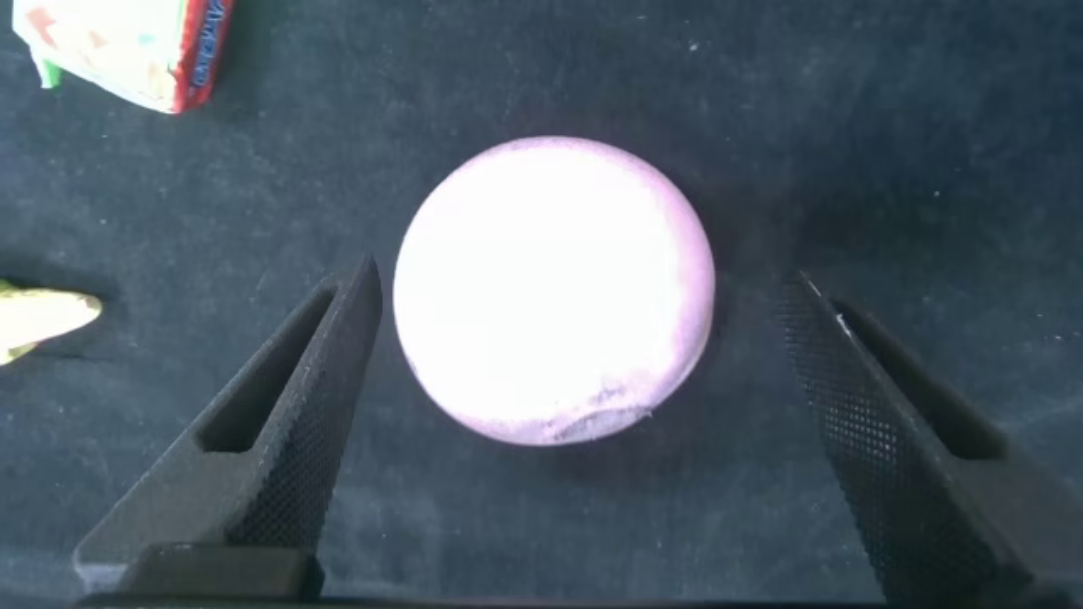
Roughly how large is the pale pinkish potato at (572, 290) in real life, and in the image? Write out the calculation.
Actual span ≈ 6.0 cm
Endpoints: (393, 290), (713, 290)
Span in pixels = 713 - 393 = 320 px
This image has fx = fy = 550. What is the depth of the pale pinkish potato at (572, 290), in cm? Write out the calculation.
Depth = focal length * actual span / span in pixels = 550 * 6.0 / 320 = 10.3 cm
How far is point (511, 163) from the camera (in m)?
0.10
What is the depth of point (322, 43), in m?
0.12
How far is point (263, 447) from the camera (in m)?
0.08
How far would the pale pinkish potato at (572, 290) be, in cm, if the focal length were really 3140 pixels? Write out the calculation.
Depth = focal length * actual span / span in pixels = 3140 * 6.0 / 320 = 58.9 cm
